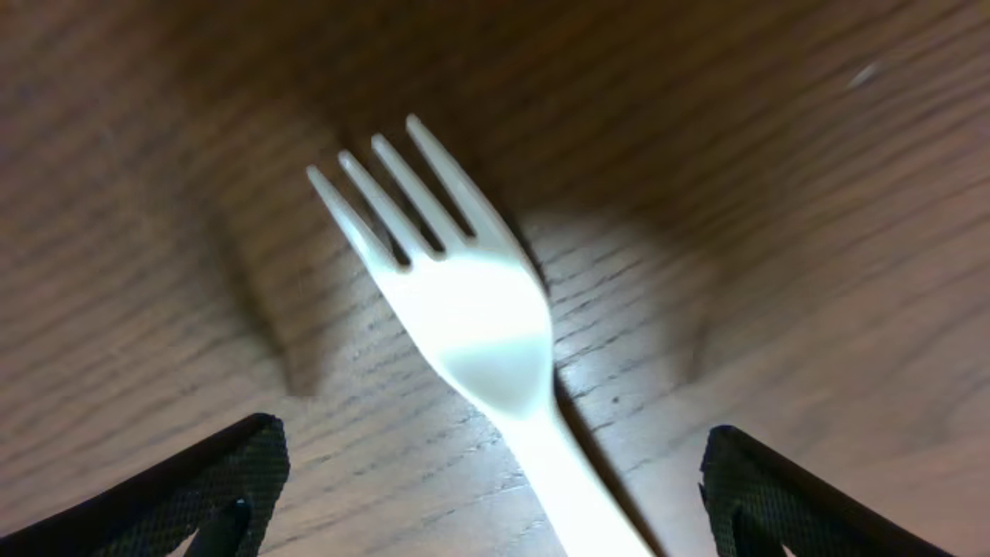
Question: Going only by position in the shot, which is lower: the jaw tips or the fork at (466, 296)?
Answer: the jaw tips

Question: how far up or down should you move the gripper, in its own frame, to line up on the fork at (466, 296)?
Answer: up 0.030 m

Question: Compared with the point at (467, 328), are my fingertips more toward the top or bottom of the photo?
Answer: bottom

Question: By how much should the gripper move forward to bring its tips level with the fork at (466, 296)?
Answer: 0.009 m

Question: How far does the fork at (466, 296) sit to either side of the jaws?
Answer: left 0.004 m

